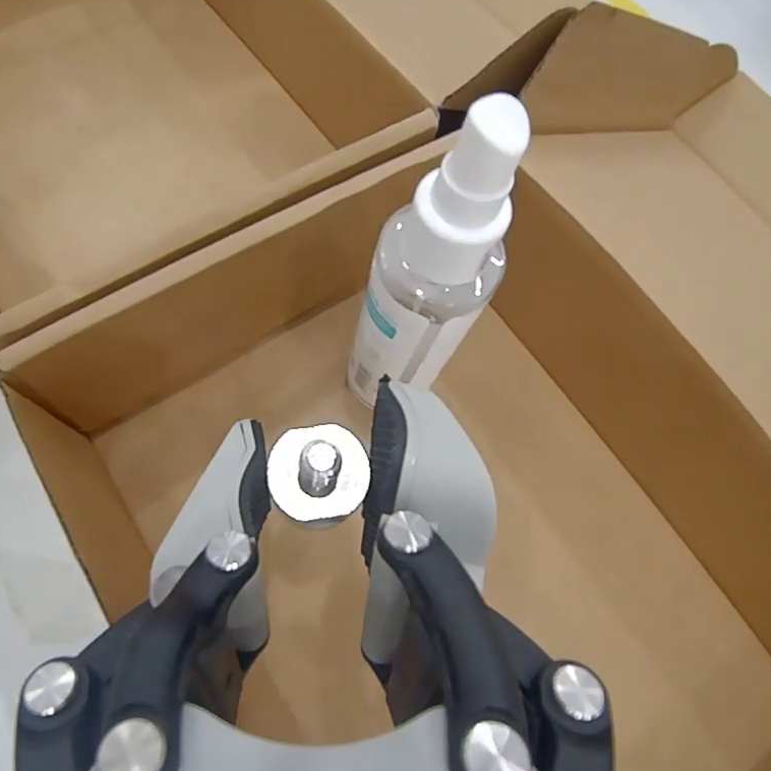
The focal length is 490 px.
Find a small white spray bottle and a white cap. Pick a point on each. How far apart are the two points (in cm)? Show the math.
Small white spray bottle: pixel (440, 253), depth ≈ 12.9 cm
White cap: pixel (463, 201), depth ≈ 11.6 cm
Offset across the image ≈ 0.9 cm
Depth offset = 12.9 - 11.6 = 1.3 cm
Total distance = √(offset across the image² + depth offset²) = √(0.9² + 1.3²) = 1.6 cm
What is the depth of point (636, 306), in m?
0.185
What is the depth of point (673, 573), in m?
0.212
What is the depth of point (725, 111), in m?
0.293
